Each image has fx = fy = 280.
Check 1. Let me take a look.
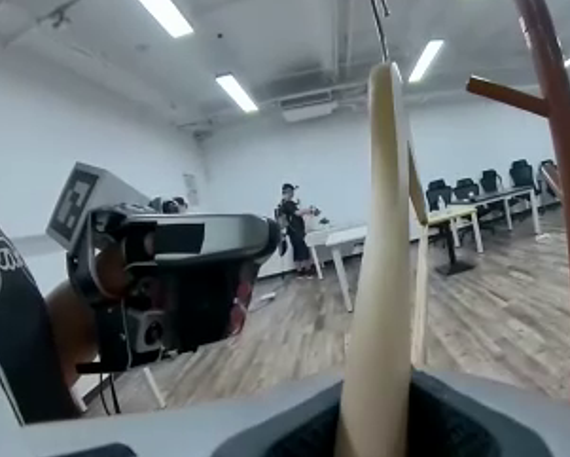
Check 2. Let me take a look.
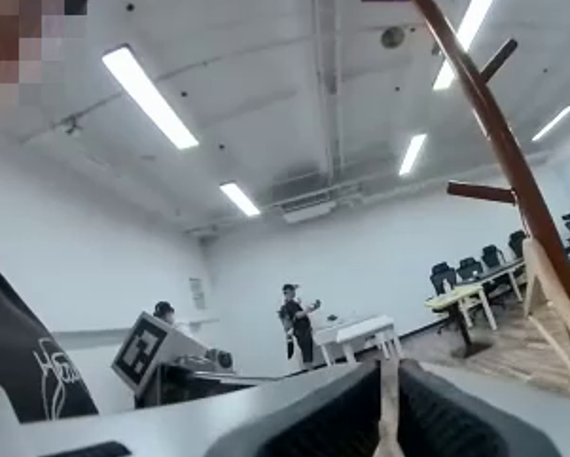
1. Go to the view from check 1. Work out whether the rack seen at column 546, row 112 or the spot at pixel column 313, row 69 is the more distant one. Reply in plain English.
The spot at pixel column 313, row 69 is further.
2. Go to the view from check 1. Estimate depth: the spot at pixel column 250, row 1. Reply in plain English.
Close to 2.6 metres.
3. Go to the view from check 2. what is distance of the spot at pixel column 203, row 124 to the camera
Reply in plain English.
Looks like 3.3 metres.
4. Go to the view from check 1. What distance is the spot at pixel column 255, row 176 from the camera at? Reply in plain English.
The spot at pixel column 255, row 176 sits about 5.3 metres away.
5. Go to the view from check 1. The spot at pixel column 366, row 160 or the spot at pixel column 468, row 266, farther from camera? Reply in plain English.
The spot at pixel column 366, row 160 is farther.
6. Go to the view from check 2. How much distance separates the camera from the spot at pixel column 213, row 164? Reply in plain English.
It's 4.0 metres away.
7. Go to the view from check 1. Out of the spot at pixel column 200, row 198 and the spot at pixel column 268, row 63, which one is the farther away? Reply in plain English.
The spot at pixel column 200, row 198 is further away.
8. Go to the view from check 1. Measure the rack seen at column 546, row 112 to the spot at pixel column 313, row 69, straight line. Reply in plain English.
About 4.7 metres, straight-line.
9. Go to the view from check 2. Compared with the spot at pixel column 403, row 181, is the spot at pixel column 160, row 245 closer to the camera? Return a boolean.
true
